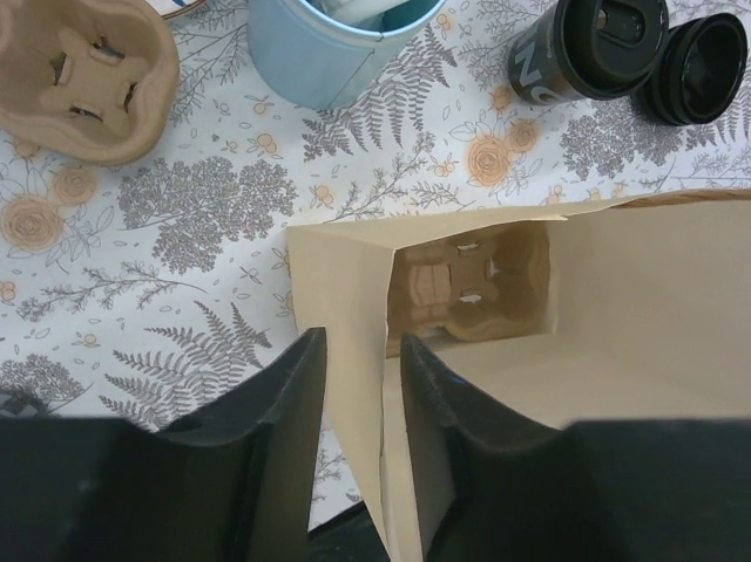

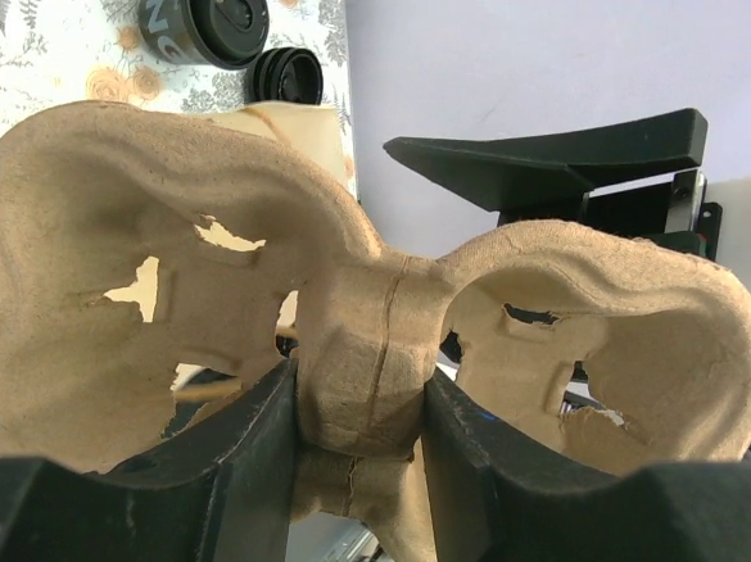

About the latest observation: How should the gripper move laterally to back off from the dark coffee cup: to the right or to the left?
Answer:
right
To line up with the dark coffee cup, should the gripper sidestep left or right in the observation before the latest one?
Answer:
right
